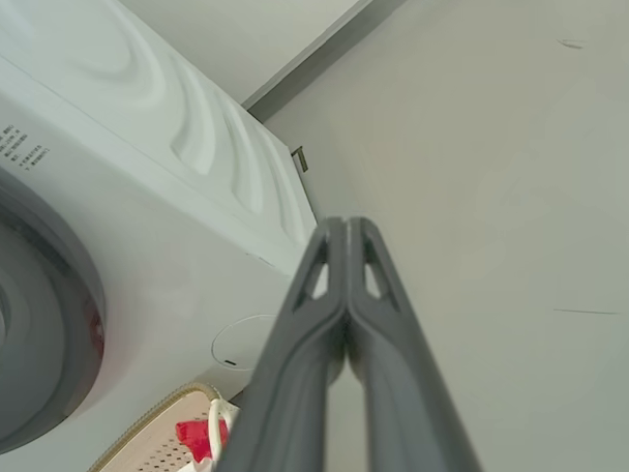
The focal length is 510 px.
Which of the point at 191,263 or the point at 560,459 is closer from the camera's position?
the point at 560,459

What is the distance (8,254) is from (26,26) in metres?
0.21

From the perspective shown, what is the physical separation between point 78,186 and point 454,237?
0.42m

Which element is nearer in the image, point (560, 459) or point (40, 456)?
point (560, 459)

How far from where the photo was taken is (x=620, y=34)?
60.8cm

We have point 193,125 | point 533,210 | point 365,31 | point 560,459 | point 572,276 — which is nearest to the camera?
point 560,459

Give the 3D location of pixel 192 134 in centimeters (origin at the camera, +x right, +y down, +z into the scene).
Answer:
(-15.2, -12.6, 62.6)

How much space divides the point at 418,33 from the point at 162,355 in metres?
0.70

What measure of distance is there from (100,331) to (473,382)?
0.37m

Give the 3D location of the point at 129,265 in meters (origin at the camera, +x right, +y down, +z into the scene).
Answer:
(-0.184, 0.029, 0.515)

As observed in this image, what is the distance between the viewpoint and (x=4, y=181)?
41.9 centimetres

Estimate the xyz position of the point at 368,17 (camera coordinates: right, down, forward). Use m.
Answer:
(0.117, -0.477, 1.068)

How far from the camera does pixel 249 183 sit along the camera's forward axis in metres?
0.67

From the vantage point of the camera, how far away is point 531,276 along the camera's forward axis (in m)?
0.53

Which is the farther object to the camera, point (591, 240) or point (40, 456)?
point (40, 456)

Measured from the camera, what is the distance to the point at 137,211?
47.7 cm

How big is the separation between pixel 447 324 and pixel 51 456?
0.53m

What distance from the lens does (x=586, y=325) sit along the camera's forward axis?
0.47m

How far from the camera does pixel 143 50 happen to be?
26.47 inches

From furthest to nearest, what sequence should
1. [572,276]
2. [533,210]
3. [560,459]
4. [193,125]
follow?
[193,125] → [533,210] → [572,276] → [560,459]

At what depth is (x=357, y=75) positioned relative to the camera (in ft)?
3.20

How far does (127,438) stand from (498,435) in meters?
0.42

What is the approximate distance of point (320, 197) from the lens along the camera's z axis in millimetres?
850
